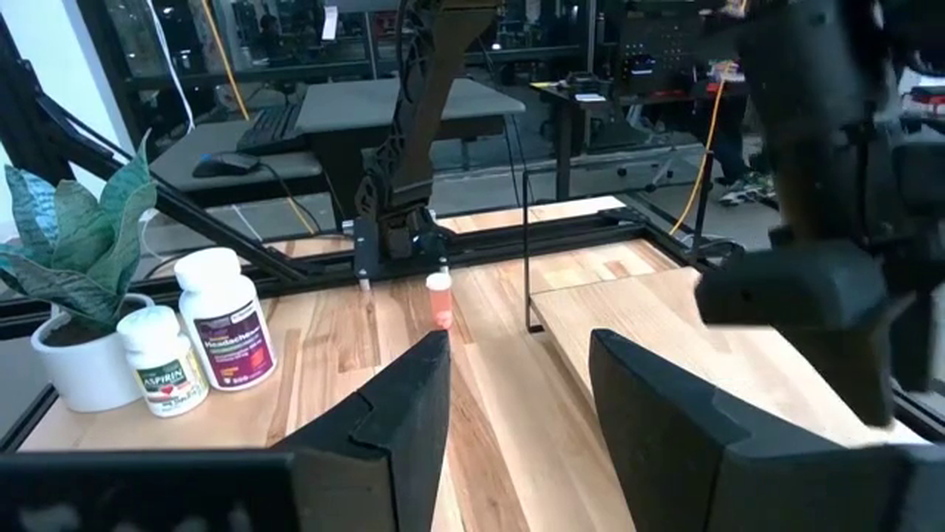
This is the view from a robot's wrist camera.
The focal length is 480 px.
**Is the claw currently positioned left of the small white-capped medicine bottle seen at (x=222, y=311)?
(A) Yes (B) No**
B

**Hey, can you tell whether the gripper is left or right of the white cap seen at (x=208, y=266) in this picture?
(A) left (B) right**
B

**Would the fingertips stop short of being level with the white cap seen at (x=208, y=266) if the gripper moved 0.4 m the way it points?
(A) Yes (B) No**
B

